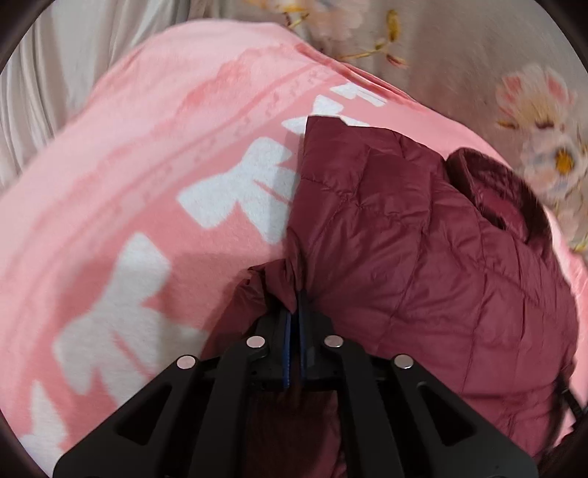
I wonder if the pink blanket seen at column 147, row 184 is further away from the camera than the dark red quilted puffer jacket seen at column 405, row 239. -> Yes
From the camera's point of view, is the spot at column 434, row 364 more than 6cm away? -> Yes
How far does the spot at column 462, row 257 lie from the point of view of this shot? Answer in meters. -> 0.135m
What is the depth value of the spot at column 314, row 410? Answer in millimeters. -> 84mm
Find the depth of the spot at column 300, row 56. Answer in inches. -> 12.9in
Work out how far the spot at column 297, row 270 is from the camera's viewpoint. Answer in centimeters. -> 11.9cm
